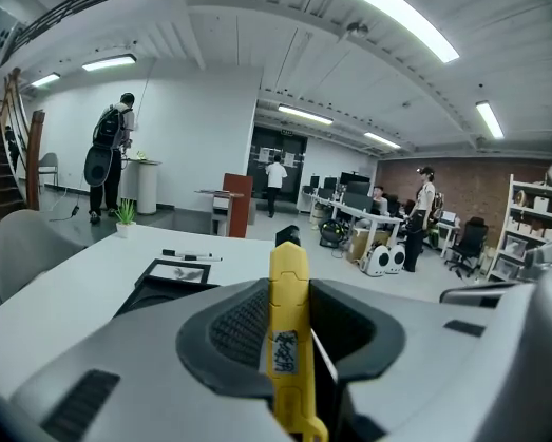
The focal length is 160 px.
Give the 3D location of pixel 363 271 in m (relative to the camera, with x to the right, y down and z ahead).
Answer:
(1.220, 0.743, 2.045)

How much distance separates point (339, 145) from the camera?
15.208ft

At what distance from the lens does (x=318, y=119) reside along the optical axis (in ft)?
9.851

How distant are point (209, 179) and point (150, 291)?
8.497 feet

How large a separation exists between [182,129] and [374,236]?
11.737 feet

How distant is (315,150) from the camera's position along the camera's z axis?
4.705m

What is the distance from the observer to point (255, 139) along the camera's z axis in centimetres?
472.6

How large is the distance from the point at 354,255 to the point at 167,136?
357.7 centimetres

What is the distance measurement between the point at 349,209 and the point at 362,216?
0.335m

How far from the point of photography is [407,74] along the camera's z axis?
1181 millimetres

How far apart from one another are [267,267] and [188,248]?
0.266 m

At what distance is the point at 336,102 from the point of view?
2829mm

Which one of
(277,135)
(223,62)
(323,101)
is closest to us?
(223,62)

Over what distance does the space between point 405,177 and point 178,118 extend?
6297mm

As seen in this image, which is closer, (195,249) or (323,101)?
(195,249)

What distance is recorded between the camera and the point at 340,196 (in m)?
3.304

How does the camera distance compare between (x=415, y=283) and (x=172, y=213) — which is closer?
(x=415, y=283)

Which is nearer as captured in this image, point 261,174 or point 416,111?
point 416,111

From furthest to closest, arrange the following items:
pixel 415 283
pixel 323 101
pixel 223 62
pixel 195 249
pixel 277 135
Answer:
pixel 277 135, pixel 323 101, pixel 223 62, pixel 415 283, pixel 195 249

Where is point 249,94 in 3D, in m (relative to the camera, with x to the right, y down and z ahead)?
(-0.493, -2.160, 2.242)

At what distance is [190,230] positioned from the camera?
251.6 cm

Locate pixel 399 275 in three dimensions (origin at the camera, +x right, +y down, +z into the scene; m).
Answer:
(1.796, 0.862, 1.945)

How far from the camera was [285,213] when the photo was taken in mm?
5174
